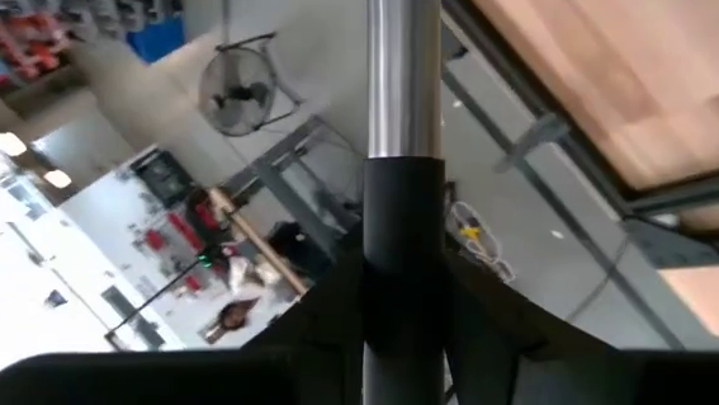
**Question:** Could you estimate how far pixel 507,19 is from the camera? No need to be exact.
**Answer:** I'd estimate 0.4 metres.

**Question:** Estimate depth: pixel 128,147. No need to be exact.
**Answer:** I'd estimate 4.6 metres.

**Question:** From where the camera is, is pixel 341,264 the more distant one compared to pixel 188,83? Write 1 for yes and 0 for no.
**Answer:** 0

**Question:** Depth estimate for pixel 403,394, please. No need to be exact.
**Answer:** The camera is 0.1 metres from pixel 403,394.

